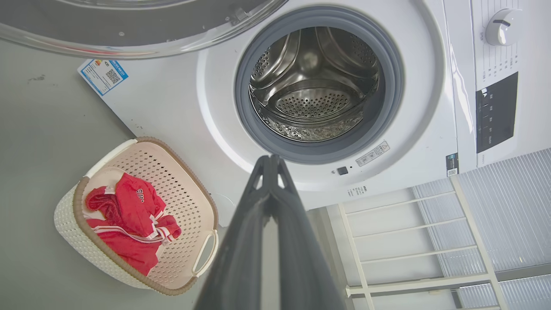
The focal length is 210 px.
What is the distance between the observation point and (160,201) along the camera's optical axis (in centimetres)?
56.9

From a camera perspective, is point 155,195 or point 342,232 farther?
point 342,232

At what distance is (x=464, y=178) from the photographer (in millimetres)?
1582

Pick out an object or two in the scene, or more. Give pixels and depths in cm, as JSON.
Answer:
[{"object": "white rack", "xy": [409, 241], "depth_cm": 175.8}, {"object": "drum", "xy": [312, 86], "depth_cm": 81.5}]

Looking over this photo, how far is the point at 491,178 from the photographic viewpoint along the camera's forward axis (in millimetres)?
1509

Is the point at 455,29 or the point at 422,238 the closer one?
the point at 455,29

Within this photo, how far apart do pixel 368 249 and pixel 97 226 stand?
209.7 cm

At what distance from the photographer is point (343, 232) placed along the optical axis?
2.082 m

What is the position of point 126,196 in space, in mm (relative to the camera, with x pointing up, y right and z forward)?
(-101, -321, 454)

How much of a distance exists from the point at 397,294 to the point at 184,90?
2185 mm

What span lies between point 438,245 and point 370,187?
5.502ft

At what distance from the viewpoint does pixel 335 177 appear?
1.843 ft

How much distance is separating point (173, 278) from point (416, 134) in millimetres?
614

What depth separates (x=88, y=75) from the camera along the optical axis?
47.6cm

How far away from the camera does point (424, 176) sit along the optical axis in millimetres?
501

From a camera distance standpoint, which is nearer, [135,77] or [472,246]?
[135,77]

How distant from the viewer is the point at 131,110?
0.513 meters

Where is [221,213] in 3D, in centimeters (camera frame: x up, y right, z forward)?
(-21.0, -17.3, 70.1)
